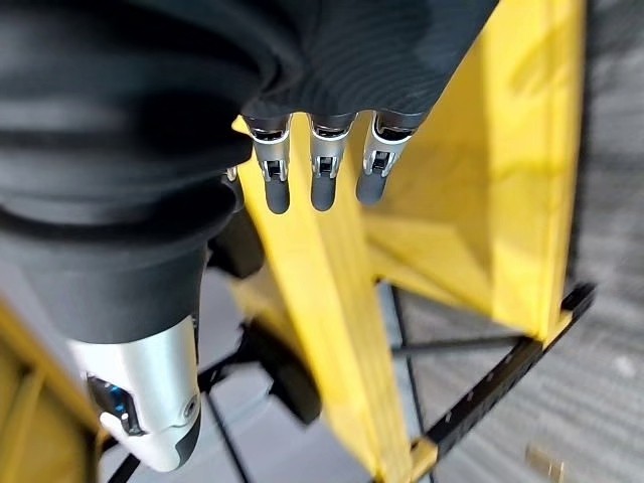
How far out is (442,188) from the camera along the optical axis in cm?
56.4

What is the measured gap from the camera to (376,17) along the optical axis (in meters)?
0.063

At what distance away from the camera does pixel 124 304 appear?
6.1cm

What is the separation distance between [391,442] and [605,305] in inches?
21.40

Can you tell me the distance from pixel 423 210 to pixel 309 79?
59.5cm

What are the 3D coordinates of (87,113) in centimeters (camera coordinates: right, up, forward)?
(-3.0, 2.0, 4.3)

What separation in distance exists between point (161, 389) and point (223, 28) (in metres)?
0.075

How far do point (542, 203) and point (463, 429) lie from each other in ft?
1.132

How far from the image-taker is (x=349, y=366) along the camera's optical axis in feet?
0.984

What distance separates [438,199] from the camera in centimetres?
58.3

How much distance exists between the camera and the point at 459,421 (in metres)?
0.467

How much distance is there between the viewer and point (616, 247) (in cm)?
55.1

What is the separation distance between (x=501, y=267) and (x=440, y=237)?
0.120 m

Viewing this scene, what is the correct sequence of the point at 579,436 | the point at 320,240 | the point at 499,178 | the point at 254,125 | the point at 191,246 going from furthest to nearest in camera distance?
the point at 579,436 → the point at 499,178 → the point at 320,240 → the point at 254,125 → the point at 191,246

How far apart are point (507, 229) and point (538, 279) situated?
3.56 inches

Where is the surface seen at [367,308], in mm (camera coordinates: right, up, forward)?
(54, -45, 283)

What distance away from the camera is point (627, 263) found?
54.7 cm

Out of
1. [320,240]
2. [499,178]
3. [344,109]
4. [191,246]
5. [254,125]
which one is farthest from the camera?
[499,178]

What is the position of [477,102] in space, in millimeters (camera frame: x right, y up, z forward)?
(241, 222, 448)

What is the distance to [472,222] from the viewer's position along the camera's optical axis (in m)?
0.547

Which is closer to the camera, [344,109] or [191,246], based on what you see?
[191,246]

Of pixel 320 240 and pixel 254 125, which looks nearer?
pixel 254 125

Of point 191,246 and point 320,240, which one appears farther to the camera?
point 320,240
